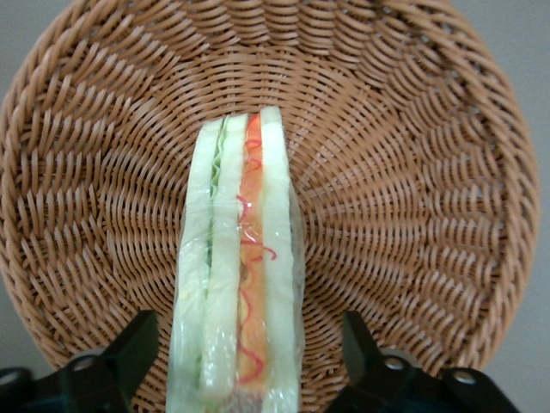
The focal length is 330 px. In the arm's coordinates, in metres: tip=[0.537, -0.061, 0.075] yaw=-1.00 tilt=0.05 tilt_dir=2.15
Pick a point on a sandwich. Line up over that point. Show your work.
Sandwich: at (240, 266)
Where the gripper would land: (252, 317)
Error right in the image ≈ -0.002 m
Error up in the image ≈ 0.034 m
Image right, in the arm's axes = (cos(yaw), sin(yaw)) = (cos(-1.00), sin(-1.00)) = (0.540, -0.841)
Image up, in the arm's axes = (-sin(yaw), cos(yaw)) = (0.841, 0.540)
Move = error right * image right + error up * image up = -0.002 * (0.540, -0.841) + 0.034 * (0.841, 0.540) = (0.028, 0.020) m
Target = tip + move = (0.537, -0.061) + (0.028, 0.020) = (0.565, -0.041) m
Distance to move = sqrt(0.028^2 + 0.020^2) = 0.034 m
Lined up before moving (within 0.02 m)? 0.034 >= 0.02, so no
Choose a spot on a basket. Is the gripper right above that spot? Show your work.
Basket: at (412, 172)
Where the gripper would land: (252, 317)
Error right in the image ≈ 0.094 m
Error up in the image ≈ 0.067 m
Image right, in the arm's axes = (cos(yaw), sin(yaw)) = (cos(-1.00), sin(-1.00)) = (0.540, -0.841)
Image up, in the arm's axes = (-sin(yaw), cos(yaw)) = (0.841, 0.540)
Move = error right * image right + error up * image up = 0.094 * (0.540, -0.841) + 0.067 * (0.841, 0.540) = (0.107, -0.043) m
Target = tip + move = (0.537, -0.061) + (0.107, -0.043) = (0.644, -0.104) m
Distance to move = sqrt(0.107^2 + (-0.043)^2) = 0.115 m
Lined up (within 0.02 m)? 0.115 >= 0.02, so no
